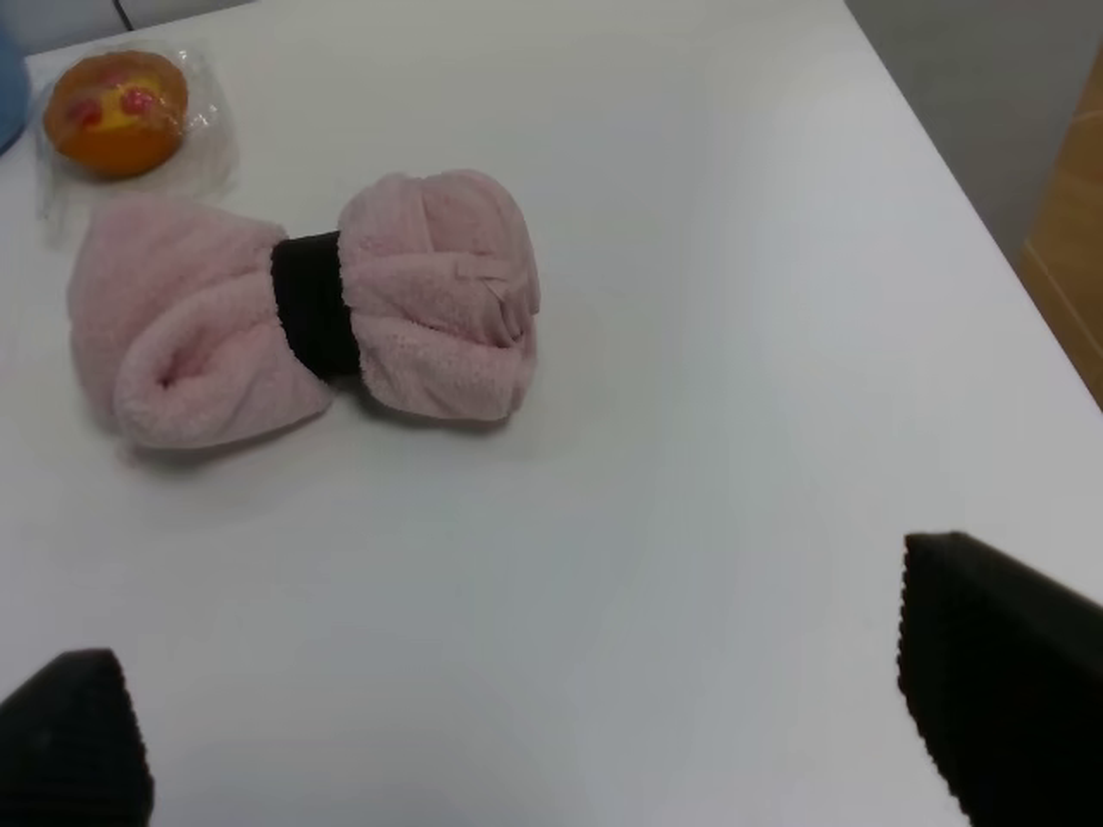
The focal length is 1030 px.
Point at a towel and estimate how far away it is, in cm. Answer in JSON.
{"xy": [431, 293], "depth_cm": 36.6}
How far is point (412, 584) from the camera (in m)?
0.371
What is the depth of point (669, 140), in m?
0.509
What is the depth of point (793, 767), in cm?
31.9
